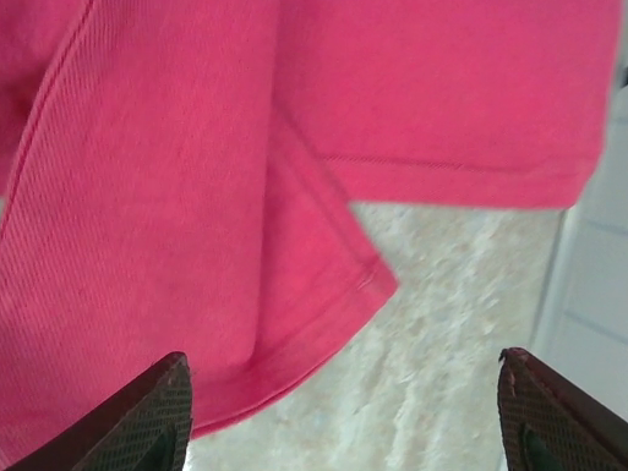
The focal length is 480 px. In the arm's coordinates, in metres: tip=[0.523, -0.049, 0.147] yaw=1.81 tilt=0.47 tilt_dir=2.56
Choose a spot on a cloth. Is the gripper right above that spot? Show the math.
Cloth: pixel (316, 76)
Going straight down, the gripper lands at: (251, 252)
Gap right in the image ≈ 0.037 m
Gap up in the image ≈ 0.073 m
Image right, in the arm's axes = (cos(yaw), sin(yaw)) = (cos(1.81), sin(1.81)) = (-0.237, 0.972)
Image up, in the arm's axes = (-sin(yaw), cos(yaw)) = (-0.972, -0.237)
Move = gap right · image right + gap up · image up = 0.037 · (-0.237, 0.972) + 0.073 · (-0.972, -0.237) = (-0.080, 0.019) m
New position = tip + move = (0.523, -0.049) + (-0.080, 0.019) = (0.443, -0.030) m
Length of the move = √((-0.080)² + 0.019²) = 0.082 m
Lined up (within 0.02 m)? 0.082 ≥ 0.02, so no
